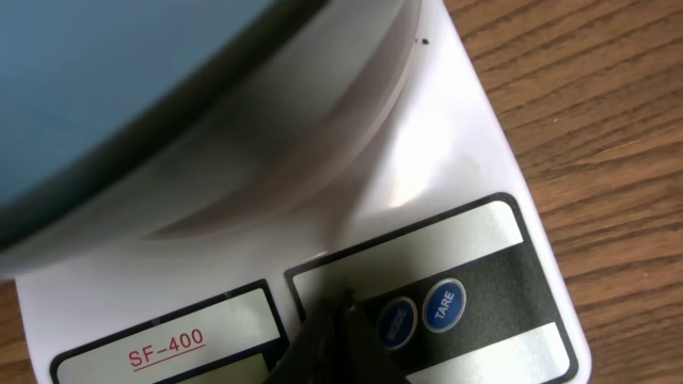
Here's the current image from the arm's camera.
(1) Using depth, how far is the spot at pixel (481, 297) from the spot at pixel (237, 286)? Reply in plain English.
Solution: Measured in 3D, the distance from the spot at pixel (481, 297) to the spot at pixel (237, 286) is 6.8 cm.
(2) how far the spot at pixel (576, 335) from the spot at pixel (582, 142)
Reply in plain English.
Solution: In the real scene, the spot at pixel (576, 335) and the spot at pixel (582, 142) are separated by 6.4 cm, point to point.
(3) Is the spot at pixel (582, 142) out past 17 cm from the camera? Return a boolean.
Solution: False
(4) Find the distance between the spot at pixel (492, 186) and the camera. Reply in plain English.
Solution: The spot at pixel (492, 186) sits 9.7 cm from the camera.
(5) Tell me which of the spot at pixel (600, 60) and the spot at pixel (120, 369) sits nearer to the lens. Reply in plain English.
Solution: Between the spot at pixel (600, 60) and the spot at pixel (120, 369), the one closer to the camera is the spot at pixel (120, 369).
